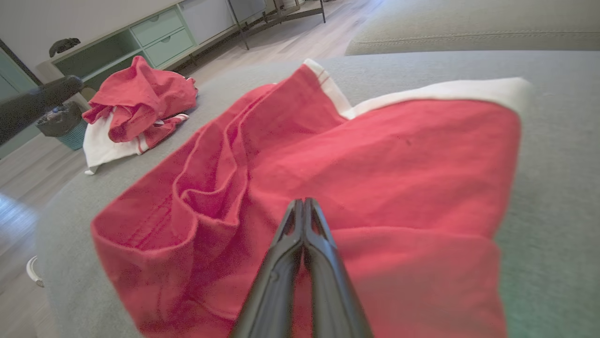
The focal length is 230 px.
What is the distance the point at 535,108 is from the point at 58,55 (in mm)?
2181

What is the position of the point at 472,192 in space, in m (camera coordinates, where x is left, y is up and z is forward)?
(-0.068, -0.002, 0.090)

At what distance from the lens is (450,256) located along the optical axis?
0.08m

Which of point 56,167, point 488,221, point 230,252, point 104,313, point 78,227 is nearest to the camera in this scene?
point 488,221

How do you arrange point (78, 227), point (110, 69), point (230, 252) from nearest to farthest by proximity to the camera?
point (230, 252), point (78, 227), point (110, 69)

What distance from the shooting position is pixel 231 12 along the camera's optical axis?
7.237 ft

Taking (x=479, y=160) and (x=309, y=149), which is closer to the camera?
(x=479, y=160)

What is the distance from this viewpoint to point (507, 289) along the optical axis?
95mm

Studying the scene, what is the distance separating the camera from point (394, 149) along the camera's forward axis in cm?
10.5

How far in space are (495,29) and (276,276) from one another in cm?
52.6

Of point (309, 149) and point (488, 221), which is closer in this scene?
point (488, 221)

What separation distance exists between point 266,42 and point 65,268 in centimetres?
232.5

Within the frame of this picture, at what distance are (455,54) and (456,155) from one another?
0.759 feet

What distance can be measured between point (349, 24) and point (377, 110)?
2.10m

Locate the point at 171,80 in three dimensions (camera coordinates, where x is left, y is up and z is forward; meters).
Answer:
(0.191, 0.159, 0.338)

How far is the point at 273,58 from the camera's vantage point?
168.7 centimetres

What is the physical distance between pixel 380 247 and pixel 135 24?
229.4 cm

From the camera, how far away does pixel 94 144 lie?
31.7 cm

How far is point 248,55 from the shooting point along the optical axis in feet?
6.33

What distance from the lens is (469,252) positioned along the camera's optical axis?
76 millimetres

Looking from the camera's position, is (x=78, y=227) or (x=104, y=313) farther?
(x=78, y=227)

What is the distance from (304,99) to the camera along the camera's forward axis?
0.469 ft

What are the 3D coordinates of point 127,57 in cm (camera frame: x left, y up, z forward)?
(130.0, 97.6, 168.0)
